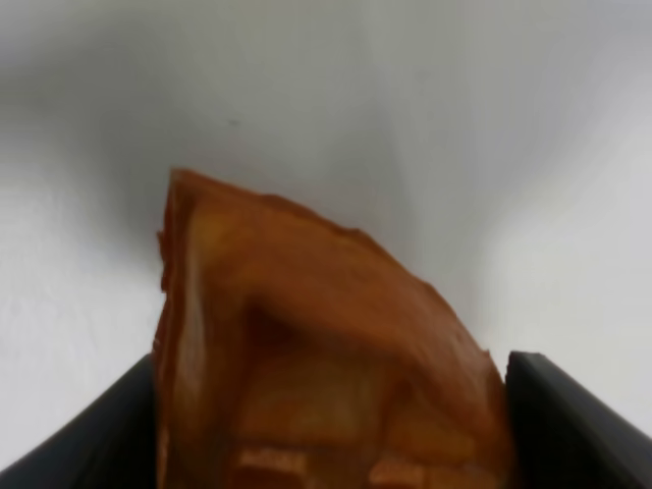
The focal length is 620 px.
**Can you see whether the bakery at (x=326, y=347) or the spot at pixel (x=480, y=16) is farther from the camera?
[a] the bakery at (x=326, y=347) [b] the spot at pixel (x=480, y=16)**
b

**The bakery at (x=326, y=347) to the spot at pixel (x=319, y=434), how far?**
1.2 cm.

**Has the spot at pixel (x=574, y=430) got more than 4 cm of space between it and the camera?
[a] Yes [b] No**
a

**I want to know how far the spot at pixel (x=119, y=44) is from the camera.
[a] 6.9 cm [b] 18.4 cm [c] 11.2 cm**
c

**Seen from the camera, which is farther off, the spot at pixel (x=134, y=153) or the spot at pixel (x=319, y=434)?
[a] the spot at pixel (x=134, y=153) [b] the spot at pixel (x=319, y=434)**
a

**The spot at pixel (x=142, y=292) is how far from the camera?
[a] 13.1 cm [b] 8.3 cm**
a

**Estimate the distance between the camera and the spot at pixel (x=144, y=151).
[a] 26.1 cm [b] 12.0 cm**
b

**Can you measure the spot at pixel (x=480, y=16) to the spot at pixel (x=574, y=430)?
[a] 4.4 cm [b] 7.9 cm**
b

